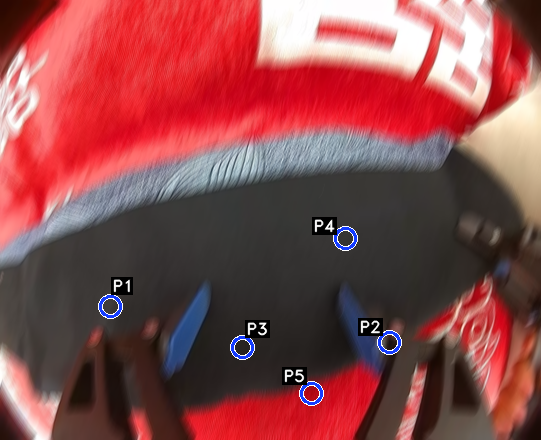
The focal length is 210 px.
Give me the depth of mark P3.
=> 11.4 centimeters
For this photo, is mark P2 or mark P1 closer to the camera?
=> mark P2
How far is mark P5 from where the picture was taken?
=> 10.4 centimeters
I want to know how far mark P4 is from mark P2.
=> 8.3 centimeters
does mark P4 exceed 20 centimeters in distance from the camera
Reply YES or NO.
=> NO
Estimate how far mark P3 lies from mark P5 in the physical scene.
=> 5.8 centimeters
